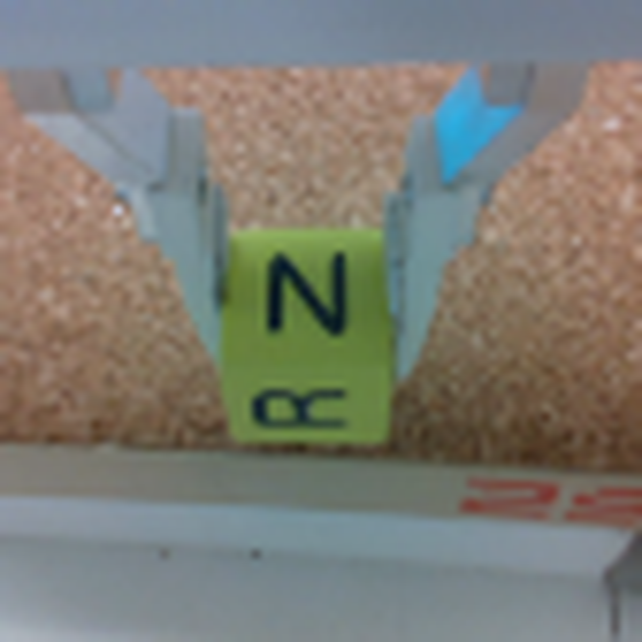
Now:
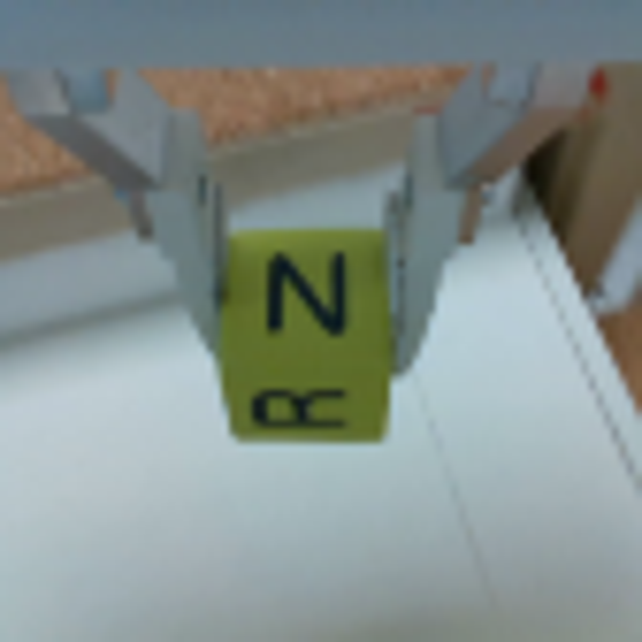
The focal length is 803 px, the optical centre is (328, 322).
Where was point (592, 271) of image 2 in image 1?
out of view
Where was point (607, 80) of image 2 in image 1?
out of view
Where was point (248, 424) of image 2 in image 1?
moved
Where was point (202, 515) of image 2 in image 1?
out of view
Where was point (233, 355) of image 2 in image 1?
moved
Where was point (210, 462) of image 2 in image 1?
out of view
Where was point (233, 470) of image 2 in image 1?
out of view
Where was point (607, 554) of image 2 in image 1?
out of view
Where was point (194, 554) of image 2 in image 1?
out of view
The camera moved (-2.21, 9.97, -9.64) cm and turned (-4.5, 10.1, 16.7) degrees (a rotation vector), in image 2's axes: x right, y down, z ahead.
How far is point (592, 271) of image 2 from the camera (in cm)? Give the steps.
In image 1: out of view, so can't triangulate
Estimated depth ≈ 46.0 cm
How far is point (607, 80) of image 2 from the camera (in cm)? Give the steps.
In image 1: out of view, so can't triangulate
Estimated depth ≈ 32.2 cm
